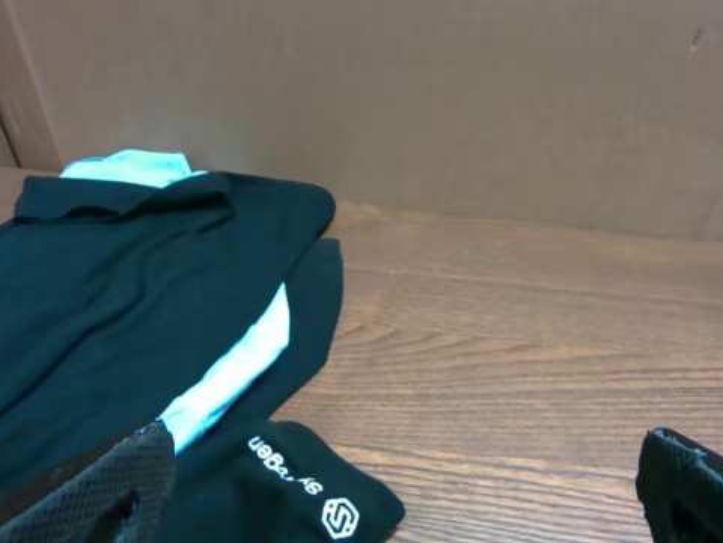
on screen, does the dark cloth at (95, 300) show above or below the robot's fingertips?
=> above
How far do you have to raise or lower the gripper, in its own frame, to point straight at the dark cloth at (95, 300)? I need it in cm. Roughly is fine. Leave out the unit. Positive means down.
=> 11
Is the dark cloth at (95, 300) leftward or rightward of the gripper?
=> left
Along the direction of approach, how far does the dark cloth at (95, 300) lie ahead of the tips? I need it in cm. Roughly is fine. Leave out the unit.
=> 25
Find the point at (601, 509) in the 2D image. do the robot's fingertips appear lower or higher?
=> higher
